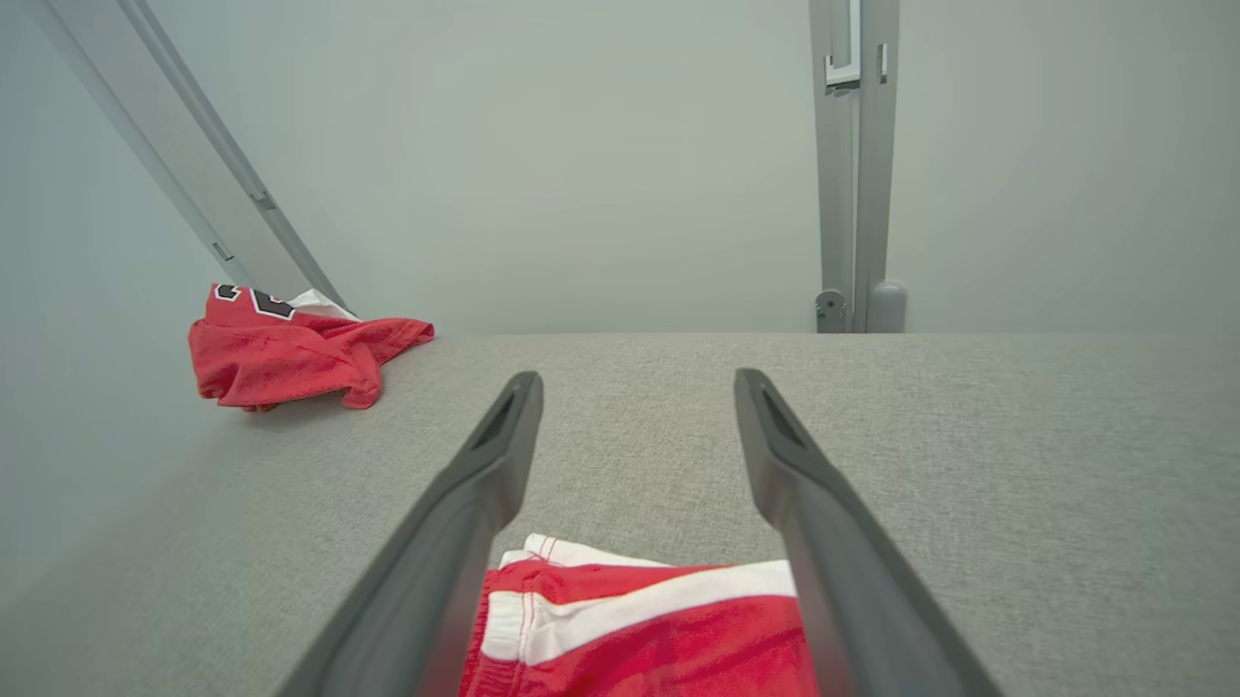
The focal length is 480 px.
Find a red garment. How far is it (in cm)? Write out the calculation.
Position in the image: (277, 354)
Opposite edges: (189, 337), (380, 374)
Size in pixels = √((380 - 189)² + (374 - 337)²) = 195 px
True size ≈ 16.8 cm
Distance = focal length · true size / size in pixels = 480 · 16.8 / 195 = 41.4 cm
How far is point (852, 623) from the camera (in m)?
0.059
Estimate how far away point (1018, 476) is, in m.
0.218
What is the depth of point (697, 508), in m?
0.249
